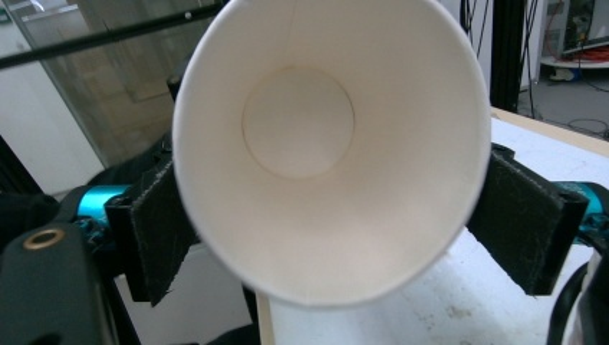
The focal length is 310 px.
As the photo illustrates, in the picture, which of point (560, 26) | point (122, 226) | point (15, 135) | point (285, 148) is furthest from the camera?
point (560, 26)

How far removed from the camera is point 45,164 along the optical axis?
2.180 metres

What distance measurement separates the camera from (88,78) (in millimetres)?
2058

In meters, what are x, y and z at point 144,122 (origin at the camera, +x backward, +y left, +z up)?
(-2.261, 1.163, 0.357)

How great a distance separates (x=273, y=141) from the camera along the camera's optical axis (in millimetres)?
145

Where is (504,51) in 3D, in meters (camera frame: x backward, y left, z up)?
(-1.323, -0.856, 0.517)

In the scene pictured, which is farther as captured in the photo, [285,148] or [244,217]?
[285,148]

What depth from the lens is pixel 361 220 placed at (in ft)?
0.357

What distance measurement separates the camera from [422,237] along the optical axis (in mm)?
90

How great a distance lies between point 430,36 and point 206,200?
0.246 feet

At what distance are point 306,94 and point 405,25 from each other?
5.9cm

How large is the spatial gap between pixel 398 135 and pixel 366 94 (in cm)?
2.3

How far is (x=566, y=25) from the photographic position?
8.458ft

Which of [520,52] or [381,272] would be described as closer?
[381,272]

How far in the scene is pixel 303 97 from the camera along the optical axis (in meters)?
0.140

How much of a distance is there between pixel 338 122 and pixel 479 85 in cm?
6.8

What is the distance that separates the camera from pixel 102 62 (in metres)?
2.036
